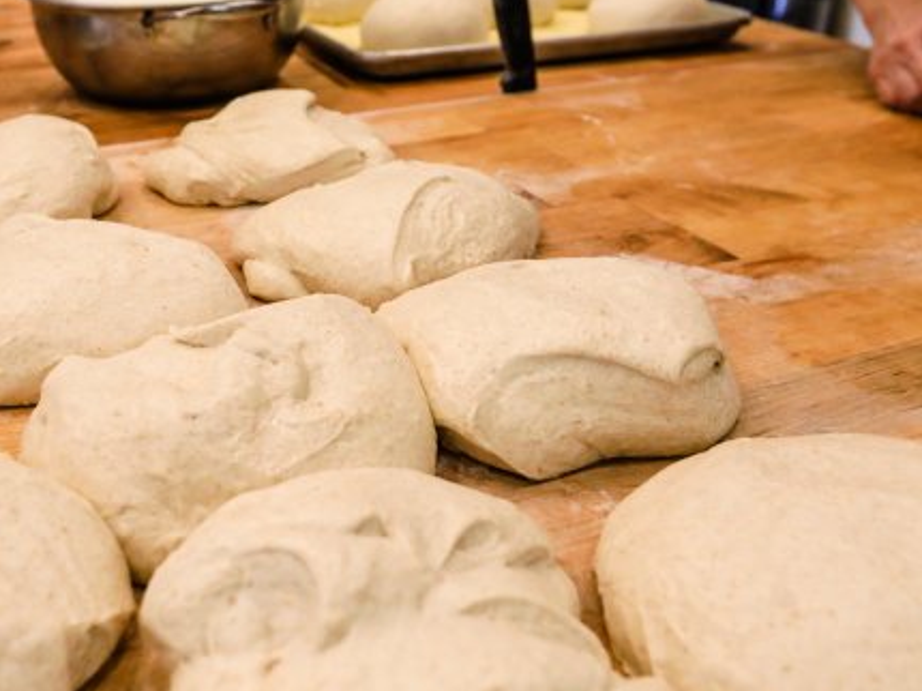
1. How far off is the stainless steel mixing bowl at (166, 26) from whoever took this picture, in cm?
Around 103.7 cm.
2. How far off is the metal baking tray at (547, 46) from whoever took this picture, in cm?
Around 122.1 cm.
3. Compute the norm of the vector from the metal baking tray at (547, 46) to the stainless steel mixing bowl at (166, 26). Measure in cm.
Around 38.0 cm.
